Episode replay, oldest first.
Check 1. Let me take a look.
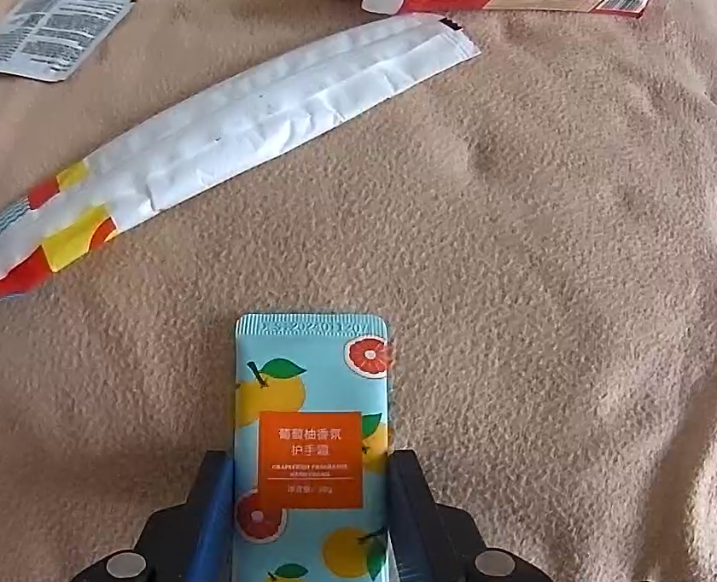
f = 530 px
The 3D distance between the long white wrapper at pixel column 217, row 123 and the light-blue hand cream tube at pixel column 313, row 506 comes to 11.3 cm.
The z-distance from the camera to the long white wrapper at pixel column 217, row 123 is 15.1 cm.
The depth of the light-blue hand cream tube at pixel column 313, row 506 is 10.5 cm.
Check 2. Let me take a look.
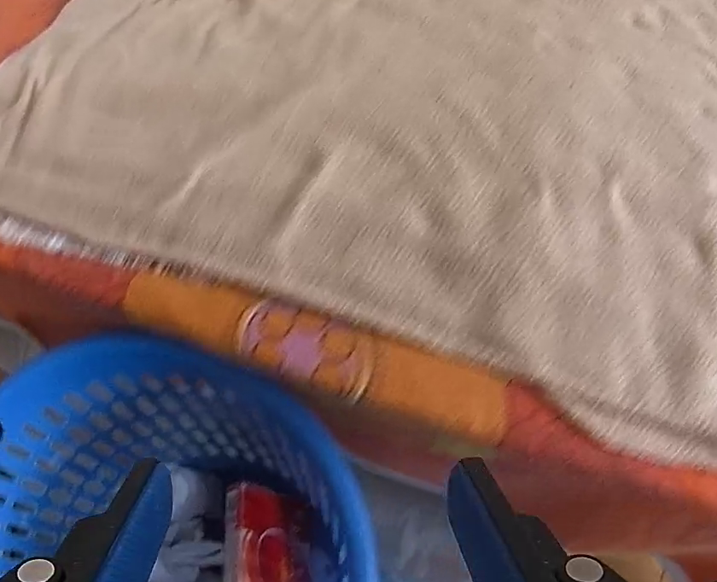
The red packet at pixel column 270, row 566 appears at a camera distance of 36.1 cm.
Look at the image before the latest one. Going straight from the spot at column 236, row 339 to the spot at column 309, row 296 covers 2.3 cm.
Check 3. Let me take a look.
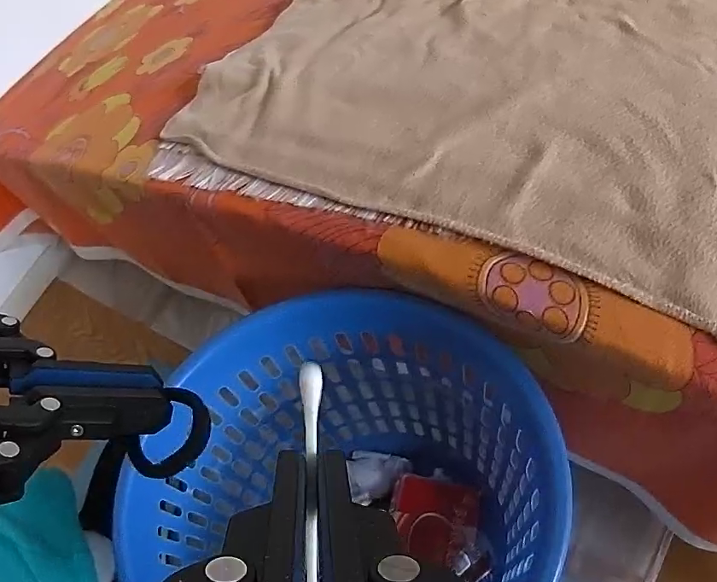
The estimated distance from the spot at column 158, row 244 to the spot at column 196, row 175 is 12.8 cm.
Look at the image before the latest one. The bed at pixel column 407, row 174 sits 22.3 cm from the camera.
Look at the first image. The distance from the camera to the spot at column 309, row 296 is 13.9 cm.
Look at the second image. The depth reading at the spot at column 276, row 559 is 36.9 cm.
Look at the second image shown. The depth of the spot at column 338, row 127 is 23.6 cm.
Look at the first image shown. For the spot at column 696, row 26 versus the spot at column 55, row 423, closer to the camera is the spot at column 55, row 423.
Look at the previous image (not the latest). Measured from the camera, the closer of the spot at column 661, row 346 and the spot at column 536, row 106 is the spot at column 661, row 346.
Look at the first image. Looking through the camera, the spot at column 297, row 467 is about 10.8 cm away.
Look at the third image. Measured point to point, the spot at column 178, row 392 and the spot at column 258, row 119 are 21.3 cm apart.
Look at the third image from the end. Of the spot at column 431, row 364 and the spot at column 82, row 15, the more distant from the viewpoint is the spot at column 82, row 15.
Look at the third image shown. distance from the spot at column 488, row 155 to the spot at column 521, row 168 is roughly 2.0 cm
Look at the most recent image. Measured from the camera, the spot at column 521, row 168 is 25.9 cm away.
